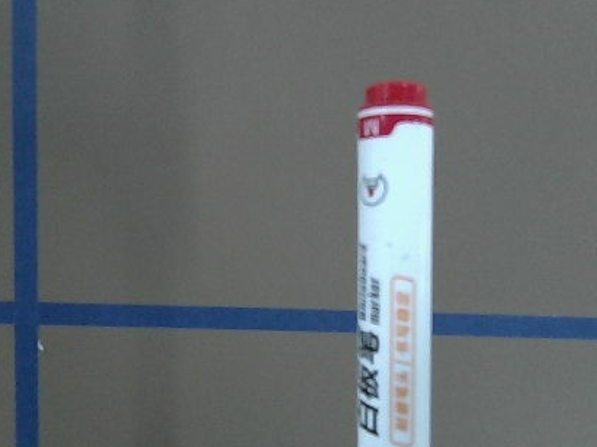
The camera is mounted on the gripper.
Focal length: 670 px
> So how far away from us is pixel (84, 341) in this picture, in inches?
11.7 in
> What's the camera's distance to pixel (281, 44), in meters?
0.295 m
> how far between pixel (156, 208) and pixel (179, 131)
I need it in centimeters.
3.5 cm
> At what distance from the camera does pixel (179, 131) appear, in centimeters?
29.6 cm
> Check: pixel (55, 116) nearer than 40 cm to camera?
yes
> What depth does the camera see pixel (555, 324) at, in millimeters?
293 mm
